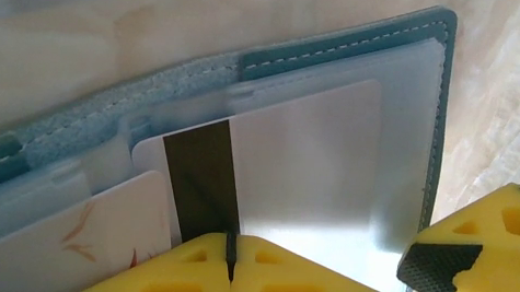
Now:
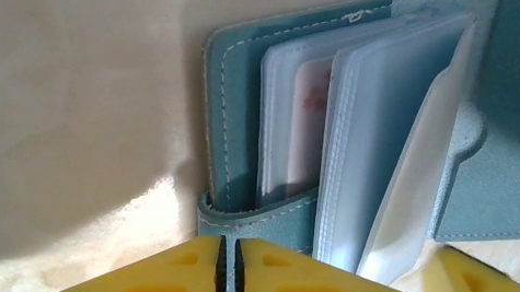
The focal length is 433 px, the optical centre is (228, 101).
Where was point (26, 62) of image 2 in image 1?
out of view
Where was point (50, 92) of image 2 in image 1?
out of view
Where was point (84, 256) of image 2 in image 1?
out of view
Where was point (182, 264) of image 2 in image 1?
on the gripper
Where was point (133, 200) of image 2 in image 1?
out of view
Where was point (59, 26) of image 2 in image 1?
out of view
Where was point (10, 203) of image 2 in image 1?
out of view
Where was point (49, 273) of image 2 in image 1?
out of view
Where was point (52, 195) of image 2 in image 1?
out of view
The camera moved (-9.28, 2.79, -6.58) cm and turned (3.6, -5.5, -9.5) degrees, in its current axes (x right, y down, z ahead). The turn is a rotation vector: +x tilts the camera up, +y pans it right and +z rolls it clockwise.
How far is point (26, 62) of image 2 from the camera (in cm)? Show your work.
In image 1: out of view, so can't triangulate
Depth by eye ≈ 7.7 cm
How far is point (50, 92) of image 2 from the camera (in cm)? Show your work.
In image 1: out of view, so can't triangulate
Depth by eye ≈ 8.1 cm
